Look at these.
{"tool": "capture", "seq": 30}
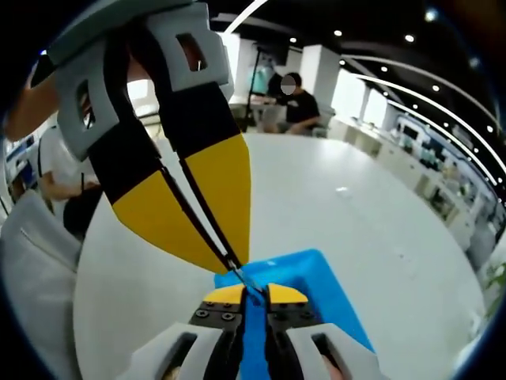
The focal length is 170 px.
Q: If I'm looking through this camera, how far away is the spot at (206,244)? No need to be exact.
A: Estimated at 6 centimetres.
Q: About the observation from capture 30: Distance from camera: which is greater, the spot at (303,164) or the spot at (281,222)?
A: The spot at (303,164).
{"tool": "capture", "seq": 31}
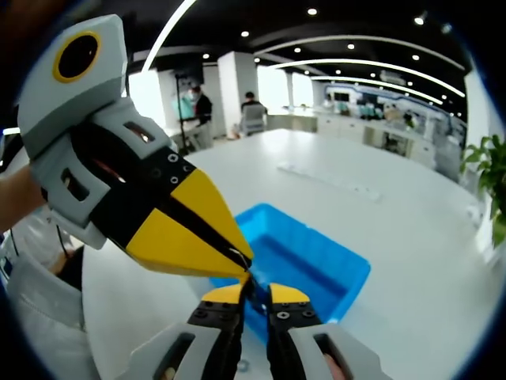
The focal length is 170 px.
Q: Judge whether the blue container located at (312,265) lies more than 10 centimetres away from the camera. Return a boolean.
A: True
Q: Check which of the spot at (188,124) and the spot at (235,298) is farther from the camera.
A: The spot at (188,124), by depth.
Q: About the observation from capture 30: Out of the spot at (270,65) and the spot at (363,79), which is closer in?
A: The spot at (270,65).
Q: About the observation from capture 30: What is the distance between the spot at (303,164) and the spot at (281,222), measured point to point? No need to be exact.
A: ~29 centimetres
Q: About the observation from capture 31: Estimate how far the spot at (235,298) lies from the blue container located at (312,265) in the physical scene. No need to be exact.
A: I get 15 centimetres.
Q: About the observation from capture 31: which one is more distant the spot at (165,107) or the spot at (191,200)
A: The more distant is the spot at (165,107).
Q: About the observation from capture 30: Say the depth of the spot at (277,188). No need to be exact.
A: It's roughly 39 centimetres from the lens.
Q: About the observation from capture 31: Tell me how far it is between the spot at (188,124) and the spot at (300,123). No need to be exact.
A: Roughly 178 centimetres.
